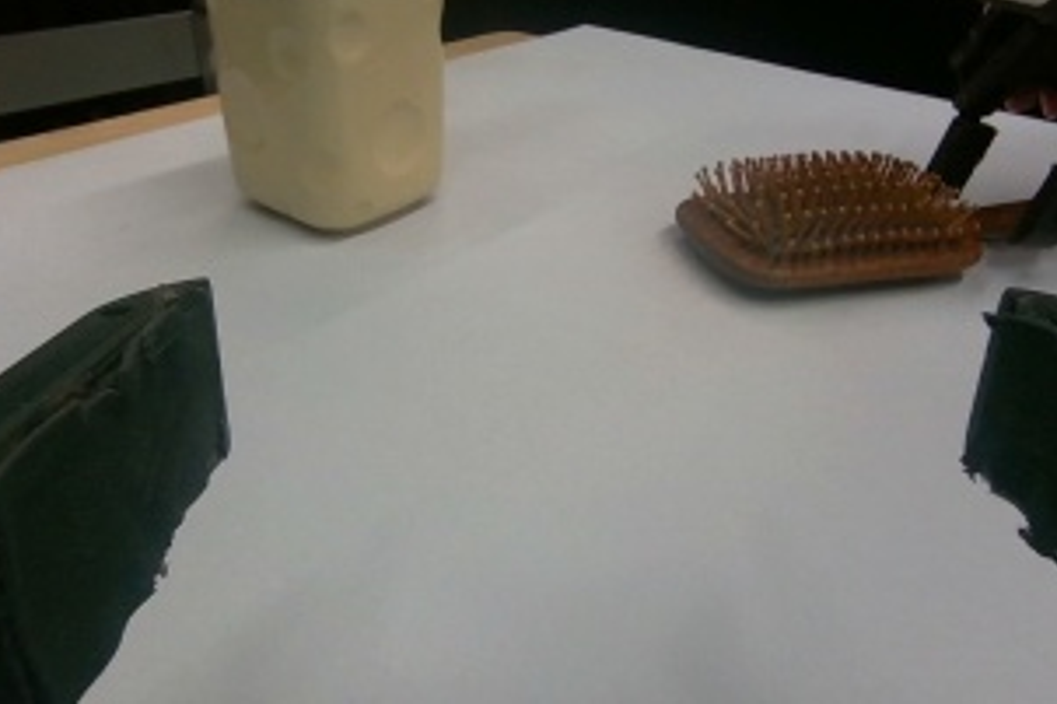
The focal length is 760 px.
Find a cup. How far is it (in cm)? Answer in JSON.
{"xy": [327, 85], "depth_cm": 30.7}
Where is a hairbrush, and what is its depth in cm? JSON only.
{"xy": [831, 215], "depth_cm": 32.1}
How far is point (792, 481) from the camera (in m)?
0.227
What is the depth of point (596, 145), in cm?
47.1
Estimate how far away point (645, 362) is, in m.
0.275
